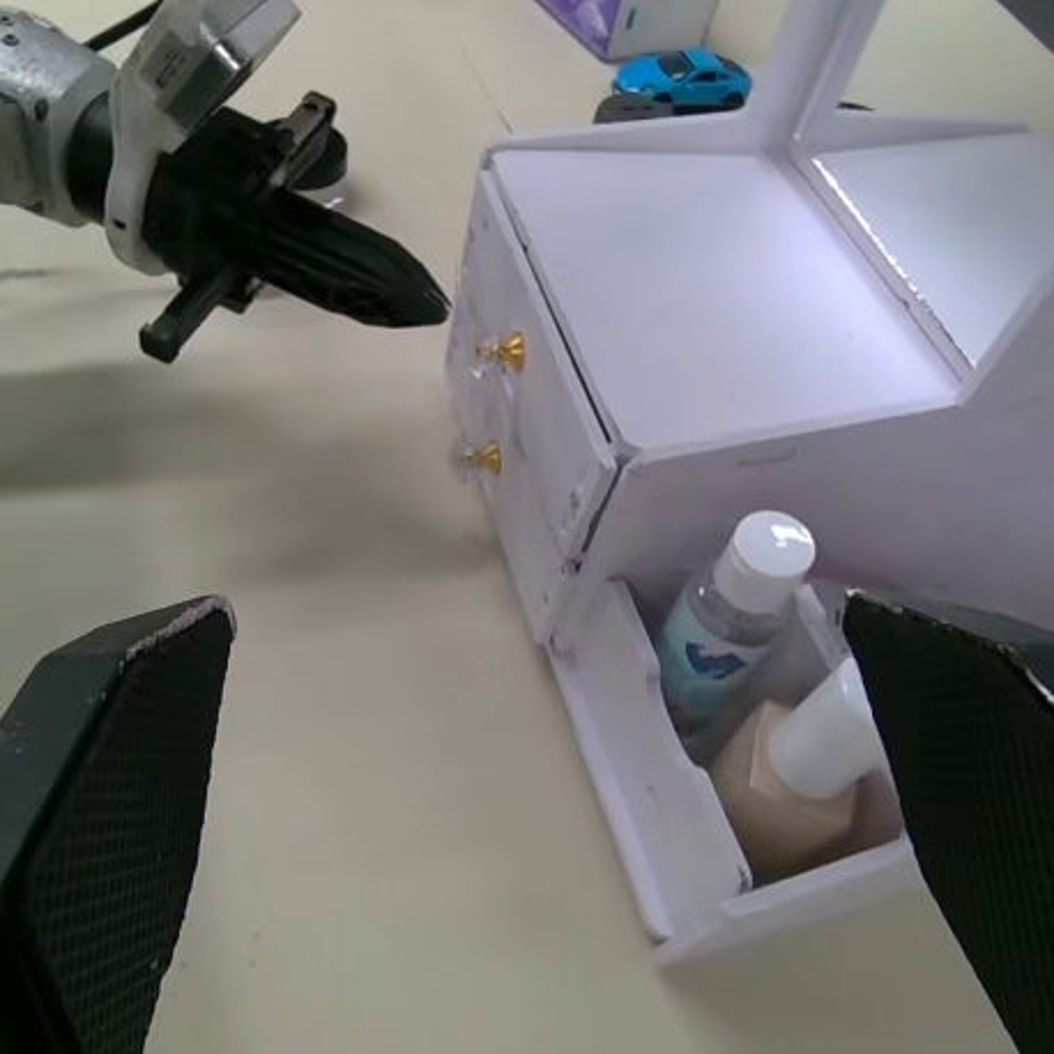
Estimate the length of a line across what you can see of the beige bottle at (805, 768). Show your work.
Physical size ≈ 4.0 cm
Edge pixels: (772, 702), (839, 835)
Size in pixels = sqrt((839 - 772)^2 + (835 - 702)^2) = 149 px
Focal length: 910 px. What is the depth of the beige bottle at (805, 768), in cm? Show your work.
Distance from the camera = focal length * physical size / size in pixels = 910 * 4.0 / 149 = 24.4 cm
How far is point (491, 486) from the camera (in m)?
0.37
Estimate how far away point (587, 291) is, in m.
0.30
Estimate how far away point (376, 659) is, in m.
0.34
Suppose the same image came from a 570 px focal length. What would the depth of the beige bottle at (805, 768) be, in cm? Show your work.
Distance from the camera = focal length * physical size / size in pixels = 570 * 4.0 / 149 = 15.3 cm
